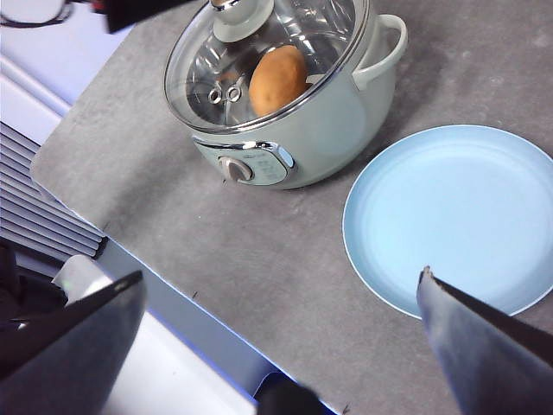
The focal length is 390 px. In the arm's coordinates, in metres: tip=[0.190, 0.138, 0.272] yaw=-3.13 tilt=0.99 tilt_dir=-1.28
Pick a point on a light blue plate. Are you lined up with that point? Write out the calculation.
Light blue plate: pixel (454, 199)
Spot straight below the gripper: (395, 386)
Error right in the picture ≈ 0.083 m
Error up in the picture ≈ 0.164 m
Picture right, in the arm's axes = (cos(yaw), sin(yaw)) = (cos(-3.13), sin(-3.13)) = (-1.000, -0.012)
Picture up, in the arm's axes = (-sin(yaw), cos(yaw)) = (0.012, -1.000)
Move = error right * picture right + error up * picture up = 0.083 * (-1.000, -0.012) + 0.164 * (0.012, -1.000) = (-0.081, -0.165) m
Goal = tip + move = (0.190, 0.138) + (-0.081, -0.165) = (0.109, -0.027) m
Length of the move = sqrt((-0.081)^2 + (-0.165)^2) = 0.184 m
Lined up (within 0.02 m)? 0.184 >= 0.02, so no
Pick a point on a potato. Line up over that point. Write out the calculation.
Potato: pixel (277, 82)
Spot straight below the gripper: (395, 386)
Error right in the picture ≈ -0.069 m
Error up in the picture ≈ 0.293 m
Picture right, in the arm's axes = (cos(yaw), sin(yaw)) = (cos(-3.13), sin(-3.13)) = (-1.000, -0.012)
Picture up, in the arm's axes = (-sin(yaw), cos(yaw)) = (0.012, -1.000)
Move = error right * picture right + error up * picture up = -0.069 * (-1.000, -0.012) + 0.293 * (0.012, -1.000) = (0.073, -0.292) m
Goal = tip + move = (0.190, 0.138) + (0.073, -0.292) = (0.263, -0.154) m
Length of the move = sqrt(0.073^2 + (-0.292)^2) = 0.301 m
Lined up before the move (within 0.02 m)? 0.301 >= 0.02, so no
